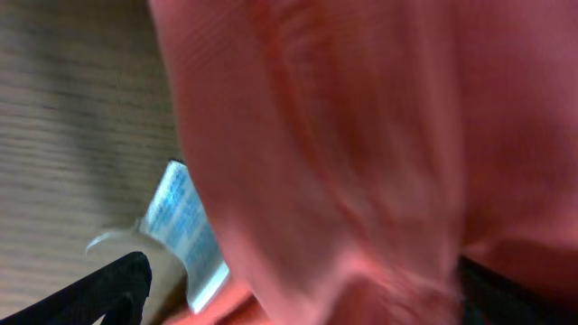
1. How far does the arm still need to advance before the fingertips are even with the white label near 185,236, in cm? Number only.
0.9
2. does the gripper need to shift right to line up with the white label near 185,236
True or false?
False.
